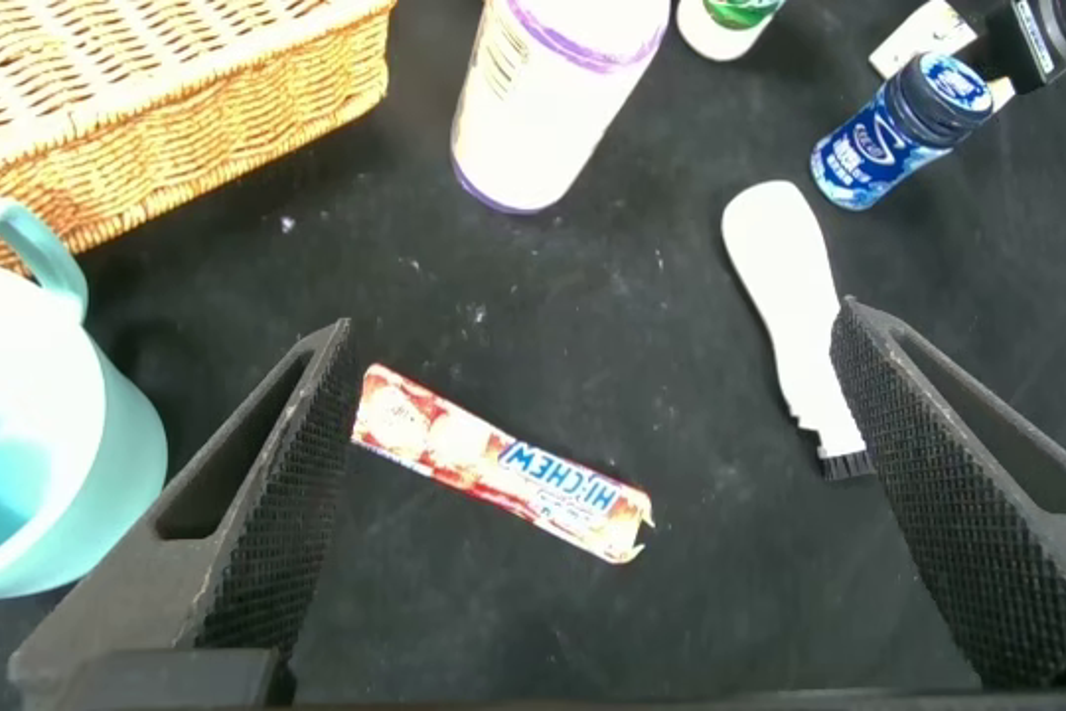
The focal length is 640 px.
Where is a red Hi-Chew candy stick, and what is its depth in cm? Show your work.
Location: (413, 427)
Endpoints: (485, 499), (515, 439)
Apparent size = sqrt((515 - 485)^2 + (499 - 439)^2) = 67 px
True size: about 2.7 cm
Depth = focal length * true size / apparent size = 640 * 2.7 / 67 = 25.8 cm
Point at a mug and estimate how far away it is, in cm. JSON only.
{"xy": [46, 435], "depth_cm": 22.0}
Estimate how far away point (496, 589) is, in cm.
25.0
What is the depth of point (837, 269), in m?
0.360
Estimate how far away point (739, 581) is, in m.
0.280
